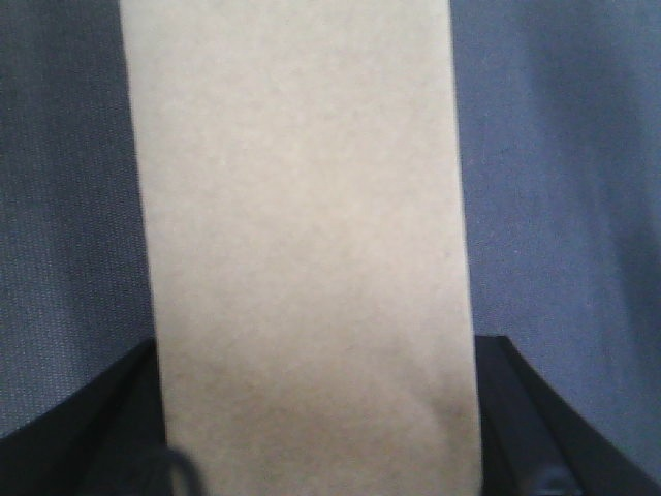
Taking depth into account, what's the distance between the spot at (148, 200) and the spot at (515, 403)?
7 cm.
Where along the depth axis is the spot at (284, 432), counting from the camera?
8 cm.
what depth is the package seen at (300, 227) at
8 cm.
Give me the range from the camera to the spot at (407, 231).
8 cm.
